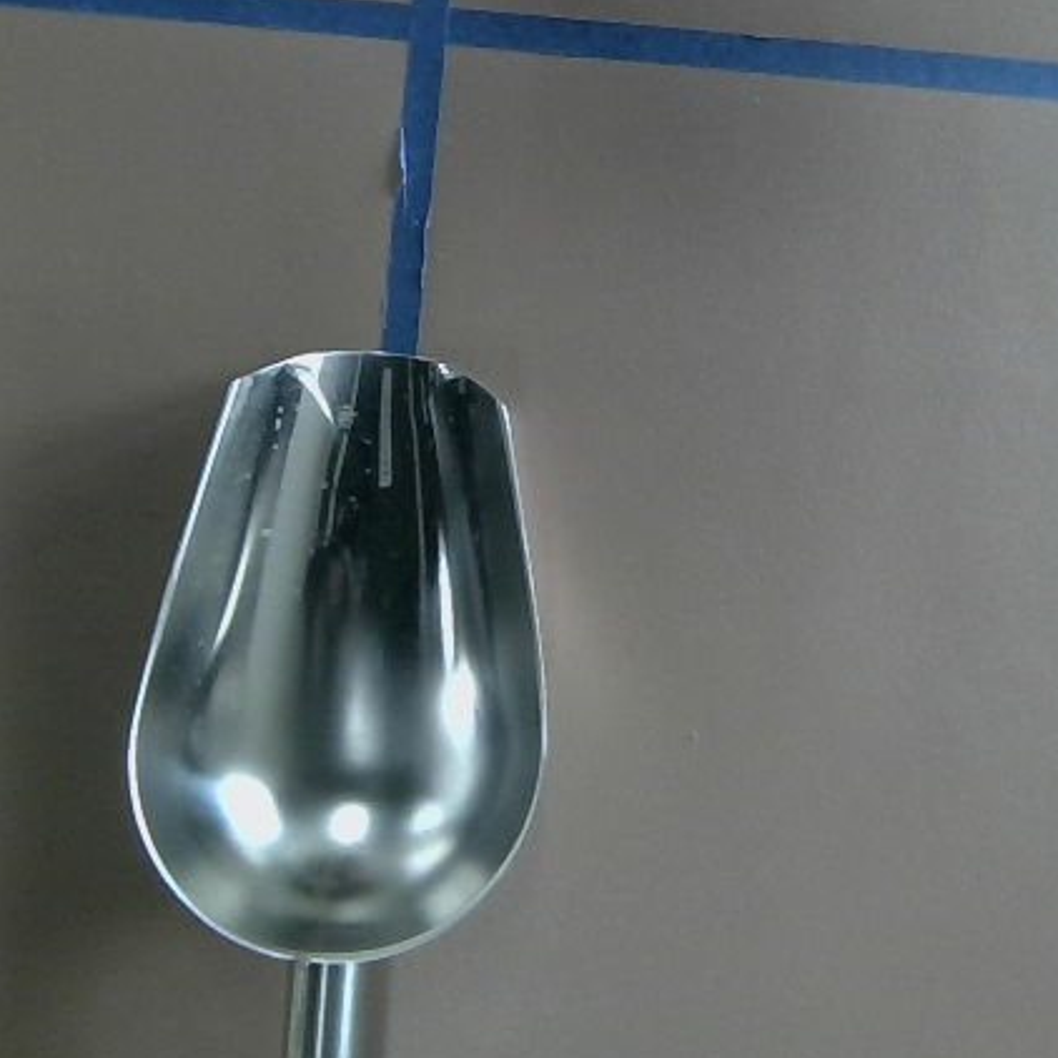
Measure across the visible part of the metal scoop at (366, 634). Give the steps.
Real span: about 14.9 cm
Endpoints: (281, 955), (438, 364)
Span in pixels = sqrt((438 - 281)^2 + (955 - 364)^2) = 611 px
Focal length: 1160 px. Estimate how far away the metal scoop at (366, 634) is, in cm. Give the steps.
Depth = focal length * real span / span in pixels = 1160 * 14.9 / 611 = 28.3 cm
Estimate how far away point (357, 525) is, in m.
0.29
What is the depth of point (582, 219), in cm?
31.4
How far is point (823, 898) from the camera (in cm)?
31.6
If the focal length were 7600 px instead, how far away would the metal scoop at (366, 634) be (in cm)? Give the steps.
Depth = focal length * real span / span in pixels = 7600 * 14.9 / 611 = 185.3 cm
